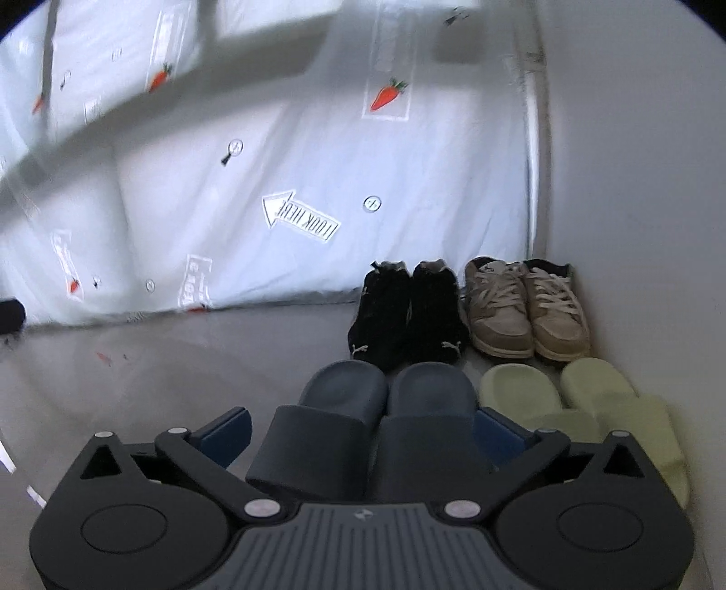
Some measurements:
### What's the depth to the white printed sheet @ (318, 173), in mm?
558 mm.

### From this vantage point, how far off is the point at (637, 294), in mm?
319 mm.

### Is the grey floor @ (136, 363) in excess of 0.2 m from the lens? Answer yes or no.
Yes.

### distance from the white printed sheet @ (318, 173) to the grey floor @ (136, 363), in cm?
49 cm.

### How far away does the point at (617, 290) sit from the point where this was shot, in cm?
36 cm.

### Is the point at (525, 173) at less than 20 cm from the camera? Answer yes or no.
No.

